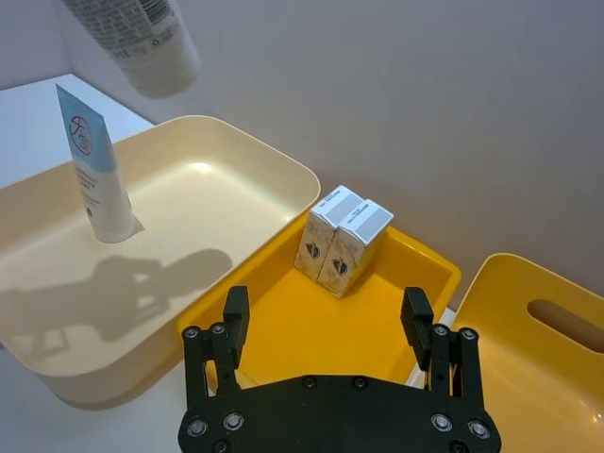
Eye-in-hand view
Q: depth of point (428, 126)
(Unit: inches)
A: 13.9 inches
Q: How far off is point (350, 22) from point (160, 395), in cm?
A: 38.7 centimeters
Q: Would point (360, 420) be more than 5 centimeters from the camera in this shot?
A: yes
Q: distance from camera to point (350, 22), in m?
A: 0.348 meters
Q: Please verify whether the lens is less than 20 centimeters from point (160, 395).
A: no
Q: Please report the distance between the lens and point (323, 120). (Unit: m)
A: 0.427 meters
